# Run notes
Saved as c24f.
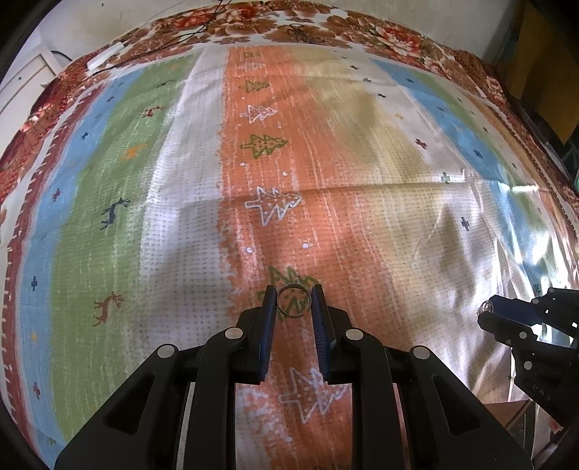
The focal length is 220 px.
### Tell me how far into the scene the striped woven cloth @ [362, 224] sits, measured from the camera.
Approx. 17.0 centimeters

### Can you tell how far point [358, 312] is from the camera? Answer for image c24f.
Approx. 13.9 centimeters

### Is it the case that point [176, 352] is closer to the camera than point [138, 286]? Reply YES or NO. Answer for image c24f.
YES

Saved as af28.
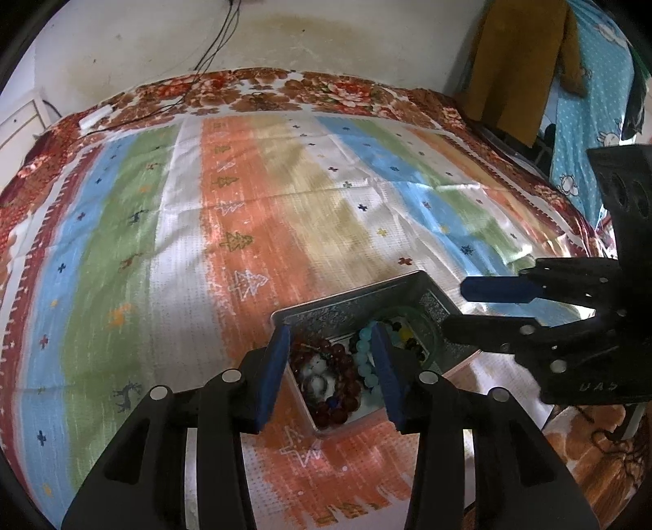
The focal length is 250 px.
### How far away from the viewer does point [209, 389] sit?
Approx. 6.8 centimeters

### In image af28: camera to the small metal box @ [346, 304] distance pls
Approx. 19.7 centimeters

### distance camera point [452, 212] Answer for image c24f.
Approx. 18.6 centimeters

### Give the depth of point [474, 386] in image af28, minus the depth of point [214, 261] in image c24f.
5.1 centimeters

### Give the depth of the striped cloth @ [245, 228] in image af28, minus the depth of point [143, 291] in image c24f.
17.7 centimeters

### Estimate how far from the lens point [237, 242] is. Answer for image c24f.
Approx. 15.2 centimeters

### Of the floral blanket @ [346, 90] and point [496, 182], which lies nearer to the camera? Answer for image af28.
Point [496, 182]

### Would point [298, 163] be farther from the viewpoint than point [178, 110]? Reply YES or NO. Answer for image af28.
NO

